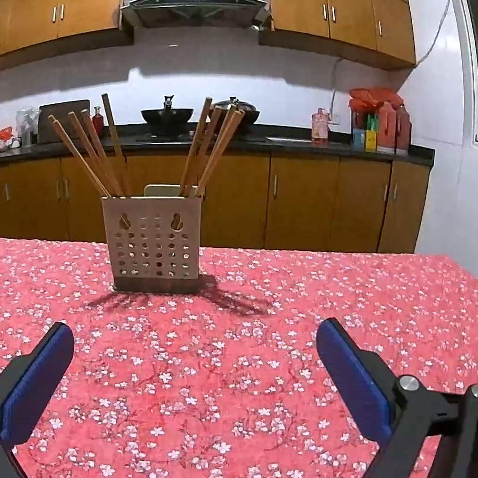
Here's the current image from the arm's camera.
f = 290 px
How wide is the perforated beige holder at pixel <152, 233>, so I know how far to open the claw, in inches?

around 5.0 inches

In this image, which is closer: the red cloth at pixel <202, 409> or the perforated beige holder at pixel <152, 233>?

the red cloth

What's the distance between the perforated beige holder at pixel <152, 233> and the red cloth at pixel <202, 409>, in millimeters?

around 232 millimeters

